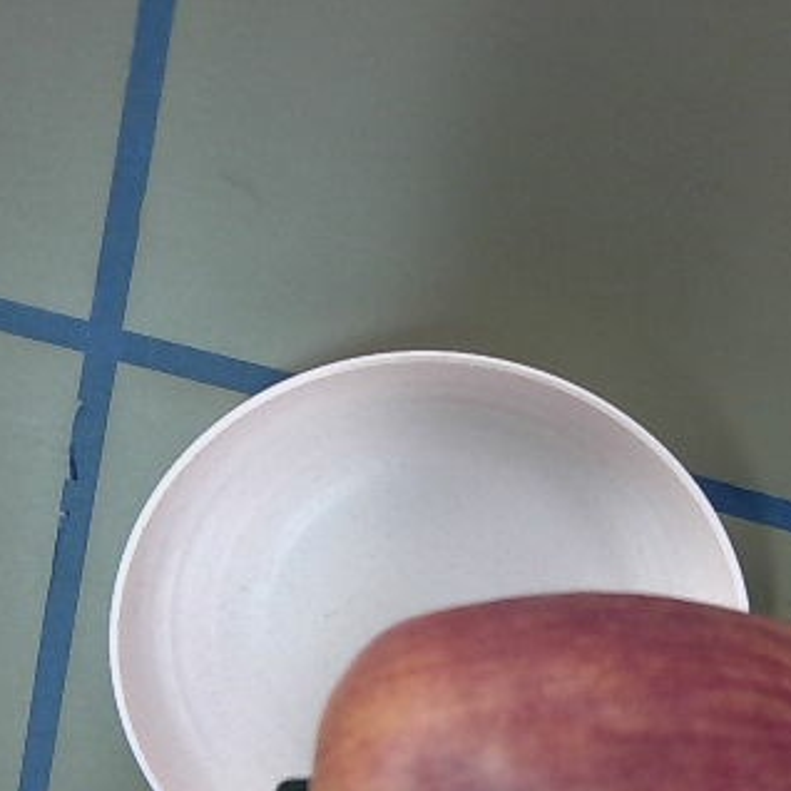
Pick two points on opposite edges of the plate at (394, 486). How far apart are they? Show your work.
Real size ≈ 17.9 cm
Opposite edges: (118, 701), (640, 428)
Size in the image = √((640 − 118)² + (701 − 428)²) = 589 px
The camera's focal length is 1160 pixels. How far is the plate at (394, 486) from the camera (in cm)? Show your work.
Distance from the camera = focal length × real size ÷ size in the image = 1160 × 17.9 ÷ 589 = 35.3 cm
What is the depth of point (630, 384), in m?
0.357
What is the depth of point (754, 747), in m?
0.122
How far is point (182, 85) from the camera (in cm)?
32.9
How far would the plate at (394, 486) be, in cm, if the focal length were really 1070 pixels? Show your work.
Distance from the camera = focal length × real size ÷ size in the image = 1070 × 17.9 ÷ 589 = 32.5 cm
